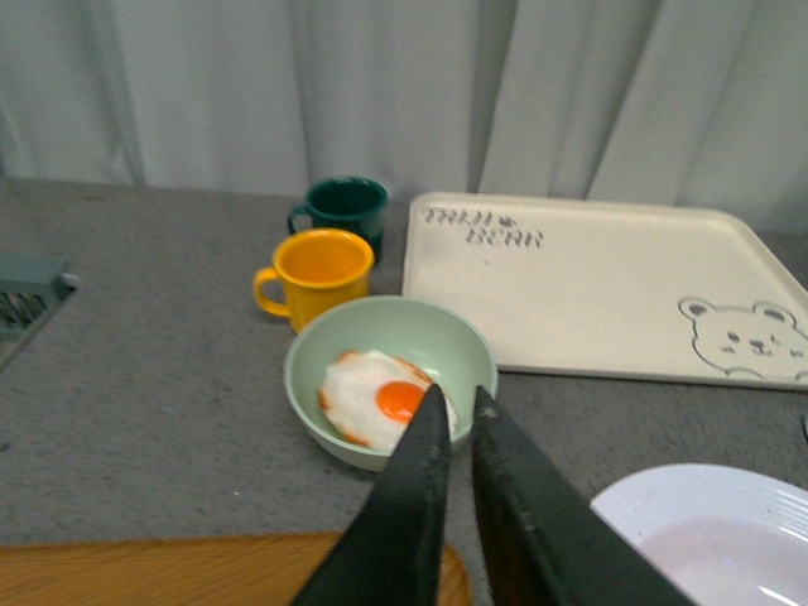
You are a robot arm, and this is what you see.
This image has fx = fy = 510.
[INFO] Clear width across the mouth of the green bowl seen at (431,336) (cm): 12.8
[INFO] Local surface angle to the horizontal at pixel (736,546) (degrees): 43
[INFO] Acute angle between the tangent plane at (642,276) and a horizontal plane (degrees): 2
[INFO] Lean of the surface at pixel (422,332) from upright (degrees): 29
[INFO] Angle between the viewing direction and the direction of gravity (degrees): 52
